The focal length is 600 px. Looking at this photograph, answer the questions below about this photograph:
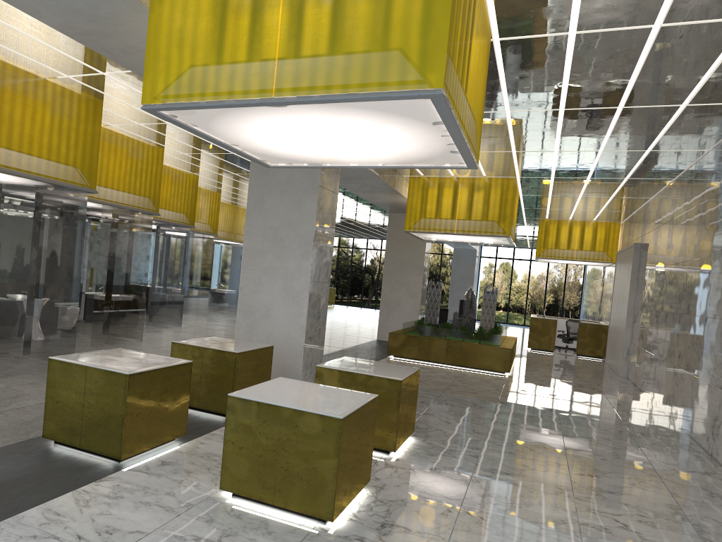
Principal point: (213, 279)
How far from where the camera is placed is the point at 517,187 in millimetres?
18847

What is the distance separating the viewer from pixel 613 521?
274 inches

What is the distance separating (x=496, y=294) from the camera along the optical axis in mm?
20639

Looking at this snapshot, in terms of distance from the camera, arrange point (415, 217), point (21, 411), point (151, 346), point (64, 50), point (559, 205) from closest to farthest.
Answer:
point (21, 411) < point (64, 50) < point (151, 346) < point (415, 217) < point (559, 205)

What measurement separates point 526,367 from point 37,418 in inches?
698

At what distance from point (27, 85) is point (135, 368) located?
6.58m

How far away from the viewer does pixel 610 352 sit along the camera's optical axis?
2375 centimetres

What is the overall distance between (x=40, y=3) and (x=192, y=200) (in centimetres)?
1612

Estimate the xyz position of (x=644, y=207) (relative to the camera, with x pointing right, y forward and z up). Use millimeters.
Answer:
(14600, 20451, 2480)

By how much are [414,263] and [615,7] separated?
18.4 meters

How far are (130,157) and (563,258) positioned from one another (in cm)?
2038

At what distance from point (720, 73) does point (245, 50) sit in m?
7.43

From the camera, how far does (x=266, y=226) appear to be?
13.0 meters

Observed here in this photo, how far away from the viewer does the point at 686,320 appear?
43.4 ft

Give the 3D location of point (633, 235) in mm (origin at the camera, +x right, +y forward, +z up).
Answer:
(15442, 22182, 1650)

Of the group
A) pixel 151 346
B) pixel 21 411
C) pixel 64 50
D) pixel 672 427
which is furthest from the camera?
pixel 151 346

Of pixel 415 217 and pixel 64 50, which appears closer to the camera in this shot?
pixel 64 50

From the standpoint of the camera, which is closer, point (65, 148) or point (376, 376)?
point (376, 376)

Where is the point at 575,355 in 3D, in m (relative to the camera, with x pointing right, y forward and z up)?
(15.92, 26.57, -3.32)

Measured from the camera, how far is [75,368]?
24.9ft

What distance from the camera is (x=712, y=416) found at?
35.1ft

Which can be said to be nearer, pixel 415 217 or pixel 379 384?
pixel 379 384

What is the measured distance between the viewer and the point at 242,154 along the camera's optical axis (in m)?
8.49
